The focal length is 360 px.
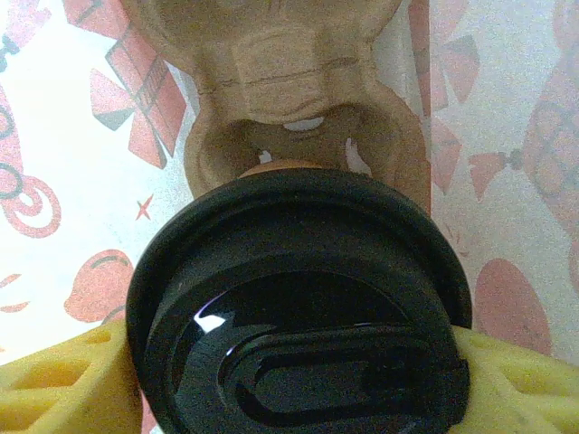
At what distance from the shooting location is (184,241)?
8.2 centimetres

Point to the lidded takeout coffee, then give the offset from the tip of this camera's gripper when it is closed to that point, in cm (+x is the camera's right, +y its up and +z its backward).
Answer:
[298, 271], offset (0.1, 2.3, 2.4)

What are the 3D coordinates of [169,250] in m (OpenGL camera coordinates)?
(-0.027, -0.008, -0.082)

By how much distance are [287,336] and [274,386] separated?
0.014 metres

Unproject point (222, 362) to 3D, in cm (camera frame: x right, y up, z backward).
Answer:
(-1.4, -3.0, -7.3)

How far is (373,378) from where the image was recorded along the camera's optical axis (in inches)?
2.94

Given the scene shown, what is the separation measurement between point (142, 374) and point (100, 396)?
0.016 m

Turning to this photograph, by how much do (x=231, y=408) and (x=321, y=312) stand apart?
29mm

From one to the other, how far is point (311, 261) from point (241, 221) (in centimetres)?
2.1

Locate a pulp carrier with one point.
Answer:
(298,81)

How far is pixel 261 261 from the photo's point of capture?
0.220 ft

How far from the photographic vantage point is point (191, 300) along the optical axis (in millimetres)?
70

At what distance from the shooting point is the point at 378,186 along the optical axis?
0.265 feet

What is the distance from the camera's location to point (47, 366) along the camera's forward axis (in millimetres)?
69

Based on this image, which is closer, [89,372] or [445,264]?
[89,372]

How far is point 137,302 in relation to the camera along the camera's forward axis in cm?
8.3

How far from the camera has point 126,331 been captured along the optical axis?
0.275ft
